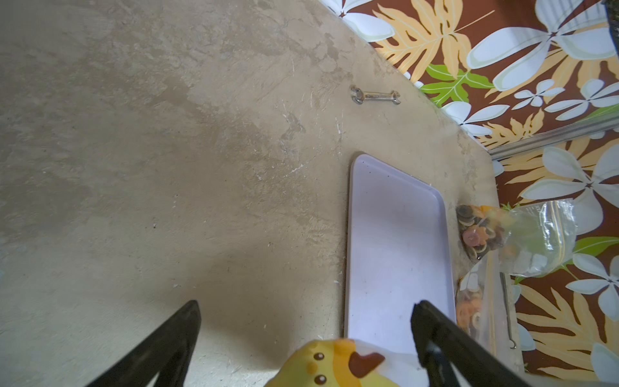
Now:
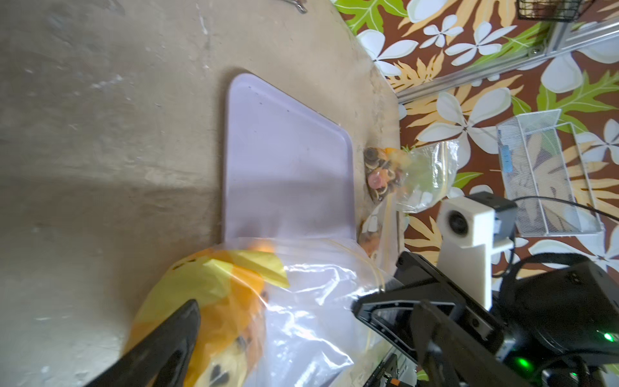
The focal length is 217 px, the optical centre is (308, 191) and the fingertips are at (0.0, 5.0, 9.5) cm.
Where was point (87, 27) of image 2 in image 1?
[292, 142]
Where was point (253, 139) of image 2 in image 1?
[365, 198]
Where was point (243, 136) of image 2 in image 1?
[359, 196]
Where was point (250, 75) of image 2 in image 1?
[365, 155]
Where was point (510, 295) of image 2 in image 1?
out of view
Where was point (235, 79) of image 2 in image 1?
[357, 158]
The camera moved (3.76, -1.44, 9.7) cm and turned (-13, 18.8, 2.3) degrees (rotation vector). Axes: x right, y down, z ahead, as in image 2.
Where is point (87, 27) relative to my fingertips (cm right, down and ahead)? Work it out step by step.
Same point in image 1: (292, 142)
Lens distortion: small
Corrected for the turn = (292, 142) rotated by (13, -18.8, -2.3) degrees = (207, 81)
Shift in x = 207 - 87 = 120 px
Pixels from centre = 207 - 308 = -101 px
Depth = (focal length * move right - pixels from centre * move ahead) / shift = (217 * 3.76 - (-101) * 9.7) / 120 = (815.92 - (-979.7)) / 120 = 1795.62 / 120 = 15.0 cm
Right of the camera: about -15.3 cm
Down from the camera: about -10.7 cm
Offset = (right, down, depth) - fingertips = (-15.3, -10.7, 15.0) - (0.0, 5.0, 9.5) = (-15.3, -15.7, 5.5) cm
Would closing now pinch that exact spot? no
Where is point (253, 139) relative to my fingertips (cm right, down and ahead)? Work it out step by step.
Same point in image 1: (365, 198)
Lens distortion: small
Corrected for the turn = (365, 198) rotated by (13, -18.8, -2.3) degrees = (292, 147)
Shift in x = 292 - 253 = 39 px
Pixels from centre = 292 - 308 = -16 px
Depth = (focal length * move right - pixels from centre * move ahead) / shift = (217 * 3.76 - (-16) * 9.7) / 39 = (815.92 - (-155.2)) / 39 = 971.12 / 39 = 24.9 cm
Right of the camera: about -6.2 cm
Down from the camera: about -5.6 cm
Offset = (right, down, depth) - fingertips = (-6.2, -5.6, 24.9) - (0.0, 5.0, 9.5) = (-6.2, -10.6, 15.4) cm
Would closing now pinch that exact spot? no
